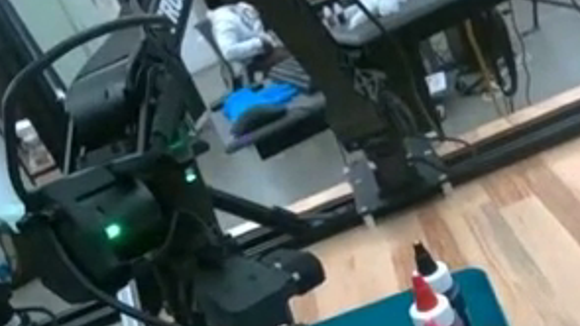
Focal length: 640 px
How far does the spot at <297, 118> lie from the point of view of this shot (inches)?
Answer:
51.2 inches
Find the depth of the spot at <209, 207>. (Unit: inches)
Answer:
18.3 inches
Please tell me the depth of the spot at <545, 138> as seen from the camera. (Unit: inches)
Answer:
31.3 inches
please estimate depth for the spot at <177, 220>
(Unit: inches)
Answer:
17.4 inches
